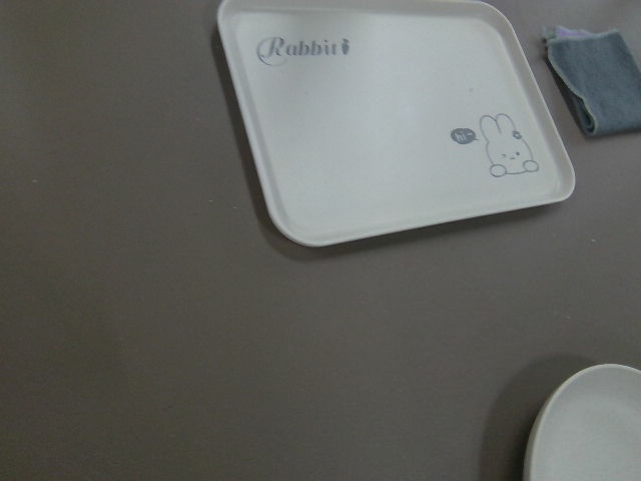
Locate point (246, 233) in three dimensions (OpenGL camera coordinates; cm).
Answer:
(-5.3, 0.7, -33.3)

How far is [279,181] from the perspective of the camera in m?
0.352

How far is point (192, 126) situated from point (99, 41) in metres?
0.092

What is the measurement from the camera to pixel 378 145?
393 millimetres

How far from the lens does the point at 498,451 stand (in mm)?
346

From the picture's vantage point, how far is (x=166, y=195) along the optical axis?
323mm

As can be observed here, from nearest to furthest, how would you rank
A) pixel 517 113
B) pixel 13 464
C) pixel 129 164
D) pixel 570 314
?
1. pixel 13 464
2. pixel 129 164
3. pixel 570 314
4. pixel 517 113

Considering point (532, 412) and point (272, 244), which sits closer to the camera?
point (272, 244)

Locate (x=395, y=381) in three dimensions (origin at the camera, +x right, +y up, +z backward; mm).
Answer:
(53, -100, -336)

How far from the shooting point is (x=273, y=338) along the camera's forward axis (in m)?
0.318

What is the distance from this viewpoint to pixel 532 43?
19.83 inches

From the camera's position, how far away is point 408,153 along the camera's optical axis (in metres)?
0.401

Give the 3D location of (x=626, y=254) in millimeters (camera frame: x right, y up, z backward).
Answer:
(298, -11, -454)

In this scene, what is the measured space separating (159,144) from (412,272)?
0.212m

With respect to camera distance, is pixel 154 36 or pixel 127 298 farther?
pixel 154 36

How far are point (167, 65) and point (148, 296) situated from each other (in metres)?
0.177

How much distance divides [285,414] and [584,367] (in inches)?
10.34

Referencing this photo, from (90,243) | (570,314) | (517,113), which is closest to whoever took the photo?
(90,243)

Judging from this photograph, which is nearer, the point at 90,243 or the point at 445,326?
the point at 90,243

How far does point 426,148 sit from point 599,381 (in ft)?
0.776

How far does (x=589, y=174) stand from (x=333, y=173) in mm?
280

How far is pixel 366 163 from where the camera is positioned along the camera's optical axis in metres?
0.384

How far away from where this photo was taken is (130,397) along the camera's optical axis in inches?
10.99
